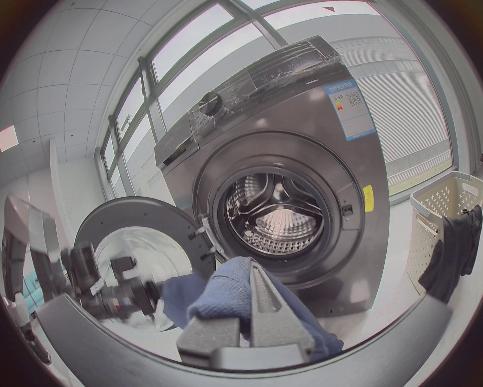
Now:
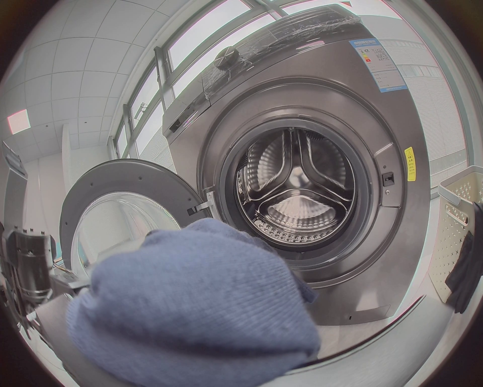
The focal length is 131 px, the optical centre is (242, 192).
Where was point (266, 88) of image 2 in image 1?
[247, 137]
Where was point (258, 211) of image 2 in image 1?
[247, 222]
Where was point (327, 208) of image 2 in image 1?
[308, 217]
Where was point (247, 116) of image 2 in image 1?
[231, 160]
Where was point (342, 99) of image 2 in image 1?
[310, 149]
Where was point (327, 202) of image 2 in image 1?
[307, 213]
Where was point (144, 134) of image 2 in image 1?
[131, 145]
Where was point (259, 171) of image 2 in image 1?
[246, 189]
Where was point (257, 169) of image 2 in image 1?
[244, 187]
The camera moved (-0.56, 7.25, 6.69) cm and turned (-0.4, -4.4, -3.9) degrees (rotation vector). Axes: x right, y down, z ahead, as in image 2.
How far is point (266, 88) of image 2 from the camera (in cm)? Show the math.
Match in image 1: (247, 137)
Lens distortion: too large to triangulate
Depth ≈ 19.8 cm
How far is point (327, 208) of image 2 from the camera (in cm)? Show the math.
Match in image 1: (308, 217)
Lens distortion: too large to triangulate
Depth ≈ 46.4 cm
